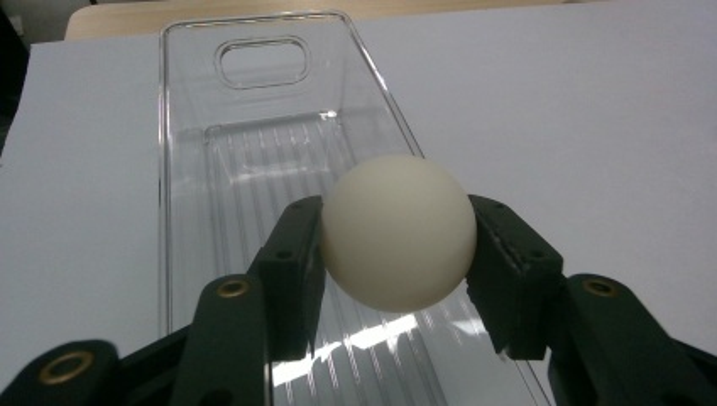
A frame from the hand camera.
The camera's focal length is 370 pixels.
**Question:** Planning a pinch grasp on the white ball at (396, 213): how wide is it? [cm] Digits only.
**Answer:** 3.2

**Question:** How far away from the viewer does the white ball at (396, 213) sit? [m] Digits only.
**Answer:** 0.070

